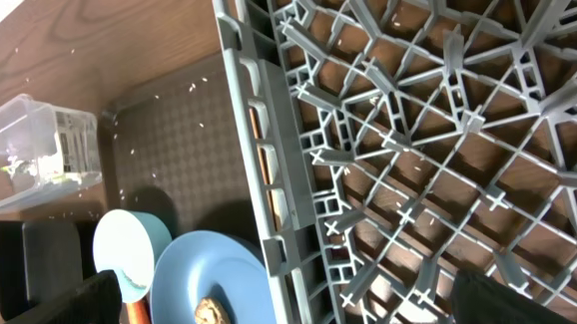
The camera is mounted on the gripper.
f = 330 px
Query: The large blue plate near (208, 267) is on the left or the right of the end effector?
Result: left
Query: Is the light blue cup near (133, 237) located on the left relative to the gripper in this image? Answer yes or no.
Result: Yes
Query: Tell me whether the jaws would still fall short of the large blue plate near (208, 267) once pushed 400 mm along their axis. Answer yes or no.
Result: No
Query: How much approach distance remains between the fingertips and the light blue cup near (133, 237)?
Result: Approx. 28.8 cm.
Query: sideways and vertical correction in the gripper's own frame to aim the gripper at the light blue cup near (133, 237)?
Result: 21.1 cm left, 18.3 cm down.
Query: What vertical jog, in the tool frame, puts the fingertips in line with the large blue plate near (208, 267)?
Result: 19.3 cm down.
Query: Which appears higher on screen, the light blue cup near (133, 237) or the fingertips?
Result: The light blue cup near (133, 237).
